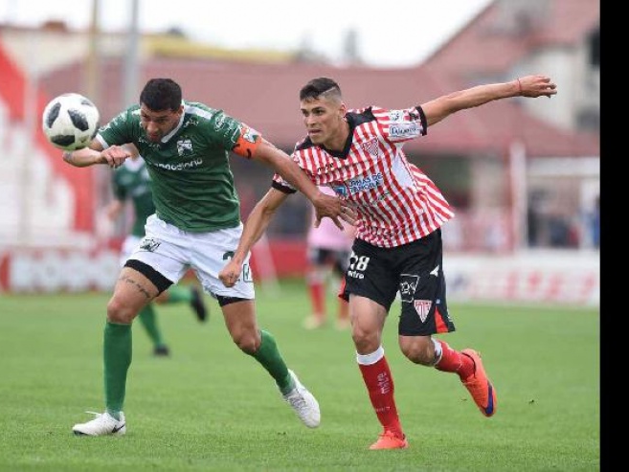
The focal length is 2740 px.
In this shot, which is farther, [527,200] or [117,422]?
[527,200]

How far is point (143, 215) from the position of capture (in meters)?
32.5

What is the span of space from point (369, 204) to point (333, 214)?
89cm

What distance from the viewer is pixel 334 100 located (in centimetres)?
1821

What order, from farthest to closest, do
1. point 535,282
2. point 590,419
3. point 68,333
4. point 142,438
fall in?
point 535,282
point 68,333
point 590,419
point 142,438

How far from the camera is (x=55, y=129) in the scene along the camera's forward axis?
1797 centimetres

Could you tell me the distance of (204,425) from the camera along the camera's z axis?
67.3 ft

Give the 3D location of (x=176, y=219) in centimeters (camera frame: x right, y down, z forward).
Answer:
(-102, -12, 2016)

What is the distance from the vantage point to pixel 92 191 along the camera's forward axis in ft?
241

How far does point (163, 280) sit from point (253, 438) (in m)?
1.37

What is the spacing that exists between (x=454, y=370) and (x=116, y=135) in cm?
299

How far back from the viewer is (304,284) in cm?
7650

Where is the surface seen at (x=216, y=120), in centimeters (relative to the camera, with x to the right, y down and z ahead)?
(-68, -81, 1913)

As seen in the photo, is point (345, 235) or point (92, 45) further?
point (92, 45)

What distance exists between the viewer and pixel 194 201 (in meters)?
20.1

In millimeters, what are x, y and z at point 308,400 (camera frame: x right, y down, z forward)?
(-43, 1224, 20360)

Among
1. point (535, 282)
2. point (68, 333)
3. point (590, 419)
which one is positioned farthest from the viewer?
point (535, 282)

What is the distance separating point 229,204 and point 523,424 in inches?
136

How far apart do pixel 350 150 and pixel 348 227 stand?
19.0 m

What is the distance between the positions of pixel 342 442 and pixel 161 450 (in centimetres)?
197

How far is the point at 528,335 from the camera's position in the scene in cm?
4225

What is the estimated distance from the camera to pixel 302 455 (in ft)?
57.6
